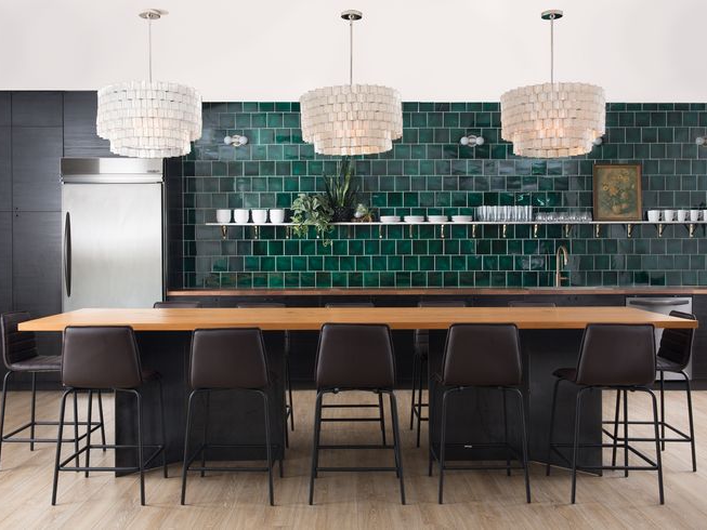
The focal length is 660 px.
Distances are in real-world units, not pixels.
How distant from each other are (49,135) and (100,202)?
0.83 meters

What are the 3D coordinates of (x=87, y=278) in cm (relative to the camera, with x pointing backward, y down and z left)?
(-624, 13, 251)

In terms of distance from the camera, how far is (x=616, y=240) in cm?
699

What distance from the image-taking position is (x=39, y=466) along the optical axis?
13.0 feet

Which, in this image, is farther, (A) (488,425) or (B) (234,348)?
(A) (488,425)

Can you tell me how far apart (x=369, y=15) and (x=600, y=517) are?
4413 mm

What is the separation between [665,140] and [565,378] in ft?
14.7

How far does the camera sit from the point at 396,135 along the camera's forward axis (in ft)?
13.0

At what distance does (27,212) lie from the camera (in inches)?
250

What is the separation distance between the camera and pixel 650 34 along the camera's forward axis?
607 cm

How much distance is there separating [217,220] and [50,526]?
4.21 meters

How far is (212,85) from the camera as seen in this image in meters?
6.57

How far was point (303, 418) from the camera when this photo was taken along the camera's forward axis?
5.15 meters

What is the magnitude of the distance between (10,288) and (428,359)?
4432mm

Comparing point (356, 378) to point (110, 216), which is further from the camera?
point (110, 216)

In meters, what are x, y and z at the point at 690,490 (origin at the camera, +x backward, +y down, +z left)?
(-3.57, 1.21, -1.80)

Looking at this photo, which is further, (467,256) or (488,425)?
(467,256)

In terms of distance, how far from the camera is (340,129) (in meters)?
3.78

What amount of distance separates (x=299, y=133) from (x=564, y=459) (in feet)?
14.9

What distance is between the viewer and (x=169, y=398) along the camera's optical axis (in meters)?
3.94

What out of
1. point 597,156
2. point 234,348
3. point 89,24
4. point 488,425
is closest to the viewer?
point 234,348

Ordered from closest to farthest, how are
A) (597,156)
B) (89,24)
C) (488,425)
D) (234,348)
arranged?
(234,348) < (488,425) < (89,24) < (597,156)

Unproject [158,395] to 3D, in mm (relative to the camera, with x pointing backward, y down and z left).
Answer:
(-3936, 774, 1156)
